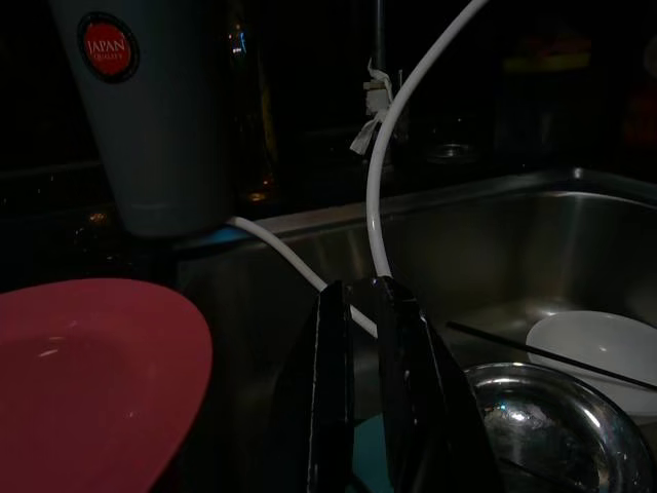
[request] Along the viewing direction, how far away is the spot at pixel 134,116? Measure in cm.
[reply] 32.8 cm
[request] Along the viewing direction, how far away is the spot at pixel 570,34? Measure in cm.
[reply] 52.7 cm
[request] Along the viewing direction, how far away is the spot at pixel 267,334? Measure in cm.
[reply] 43.8 cm
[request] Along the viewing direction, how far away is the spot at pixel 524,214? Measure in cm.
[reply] 51.0 cm
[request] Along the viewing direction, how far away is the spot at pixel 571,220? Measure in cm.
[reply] 51.6 cm
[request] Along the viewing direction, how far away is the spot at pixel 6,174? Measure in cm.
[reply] 44.5 cm
